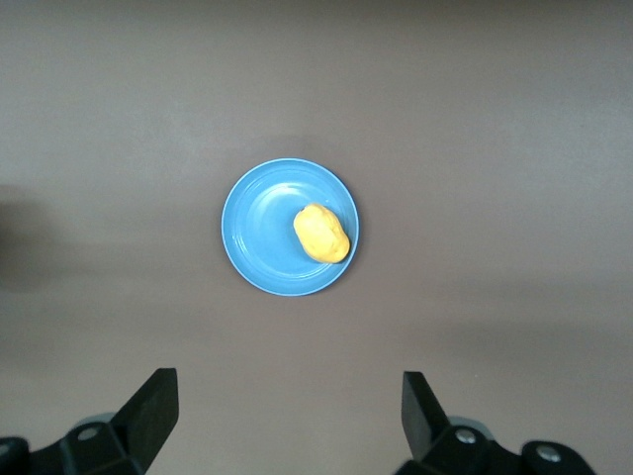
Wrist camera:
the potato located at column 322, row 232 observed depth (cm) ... 52.1
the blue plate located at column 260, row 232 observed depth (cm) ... 56.9
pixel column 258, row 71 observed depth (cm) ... 55.2
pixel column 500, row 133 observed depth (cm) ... 52.9
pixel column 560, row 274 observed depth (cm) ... 54.3
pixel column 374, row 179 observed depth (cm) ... 55.4
